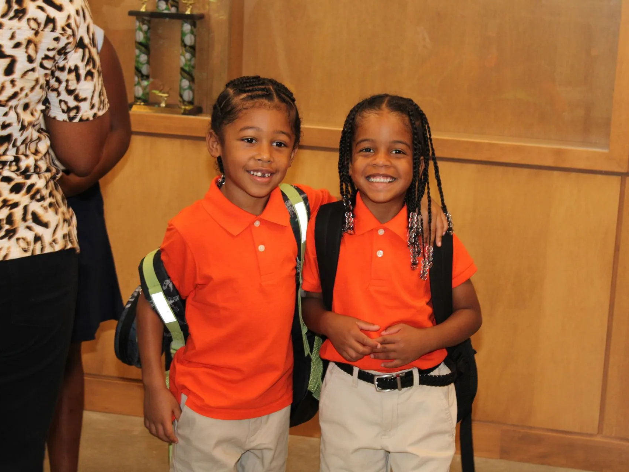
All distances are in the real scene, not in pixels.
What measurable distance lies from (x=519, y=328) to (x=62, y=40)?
2.05m

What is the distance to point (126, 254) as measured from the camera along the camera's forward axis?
3042 millimetres

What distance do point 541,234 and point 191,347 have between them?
1.50m

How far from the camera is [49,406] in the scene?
1.43 metres

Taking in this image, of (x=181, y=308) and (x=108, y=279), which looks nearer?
(x=181, y=308)

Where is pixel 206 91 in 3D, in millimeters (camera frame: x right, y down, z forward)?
(-423, -565, 3000)

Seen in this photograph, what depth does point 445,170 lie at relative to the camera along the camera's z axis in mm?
2769

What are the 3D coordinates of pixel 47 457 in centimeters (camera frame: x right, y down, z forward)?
(-96, 80, 277)

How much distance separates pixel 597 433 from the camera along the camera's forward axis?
111 inches

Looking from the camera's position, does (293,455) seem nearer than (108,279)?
No

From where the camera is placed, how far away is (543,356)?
9.23ft

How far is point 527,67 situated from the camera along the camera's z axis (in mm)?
2853

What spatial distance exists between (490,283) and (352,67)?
987 mm

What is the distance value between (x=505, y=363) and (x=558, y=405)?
9.8 inches

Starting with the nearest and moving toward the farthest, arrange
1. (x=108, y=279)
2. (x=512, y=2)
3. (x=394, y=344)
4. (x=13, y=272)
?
1. (x=13, y=272)
2. (x=394, y=344)
3. (x=108, y=279)
4. (x=512, y=2)

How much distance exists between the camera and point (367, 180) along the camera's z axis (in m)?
1.74

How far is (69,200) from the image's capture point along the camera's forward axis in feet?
6.73

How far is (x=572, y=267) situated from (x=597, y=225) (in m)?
0.17

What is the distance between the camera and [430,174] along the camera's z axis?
9.21ft

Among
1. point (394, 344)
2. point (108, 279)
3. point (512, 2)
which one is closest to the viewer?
point (394, 344)

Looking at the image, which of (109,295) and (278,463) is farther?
(109,295)

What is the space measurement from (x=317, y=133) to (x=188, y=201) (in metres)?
0.57

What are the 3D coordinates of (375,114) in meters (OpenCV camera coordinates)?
(0.14, -0.28, 1.76)
